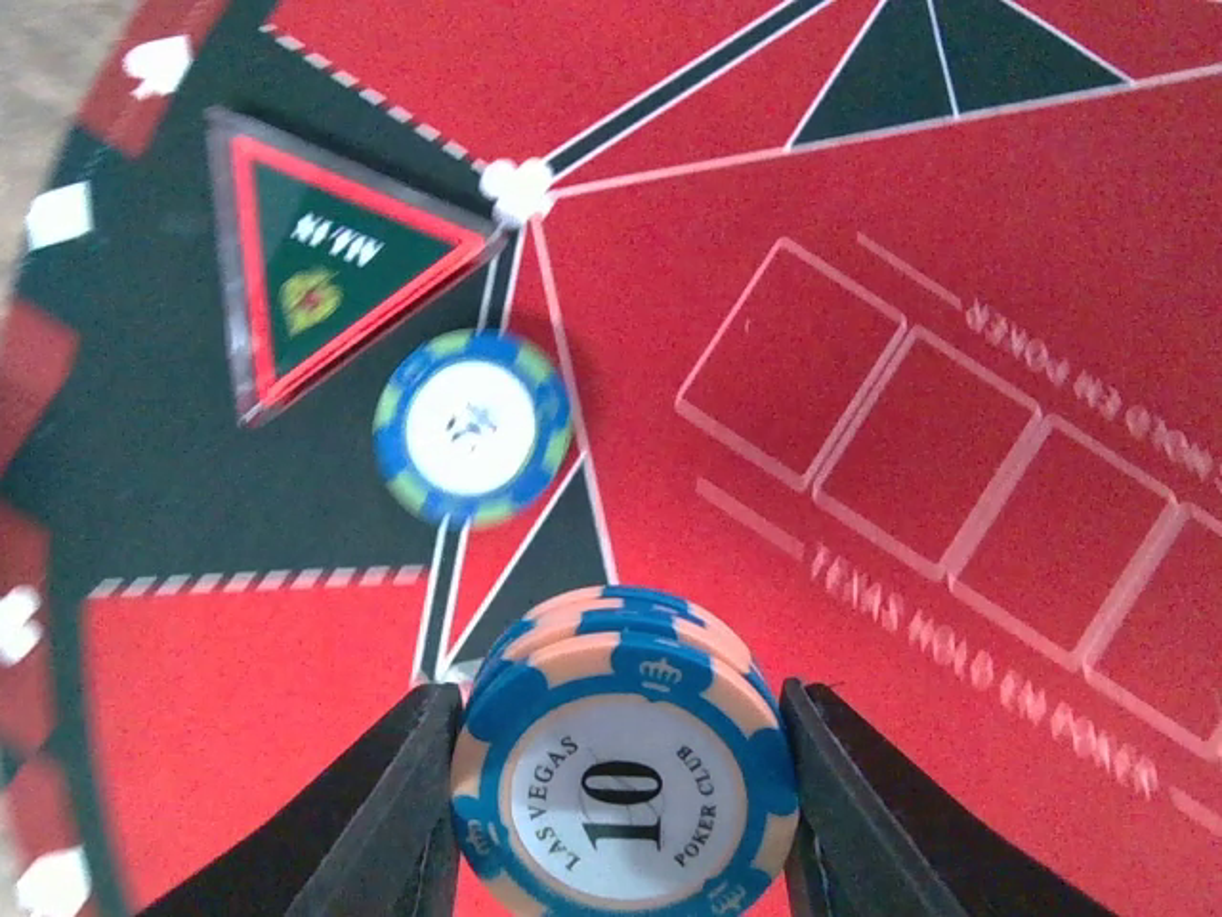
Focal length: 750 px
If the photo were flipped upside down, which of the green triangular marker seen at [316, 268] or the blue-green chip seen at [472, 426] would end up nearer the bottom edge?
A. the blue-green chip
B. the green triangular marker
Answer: B.
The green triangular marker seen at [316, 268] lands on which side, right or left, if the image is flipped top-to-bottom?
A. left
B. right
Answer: A.
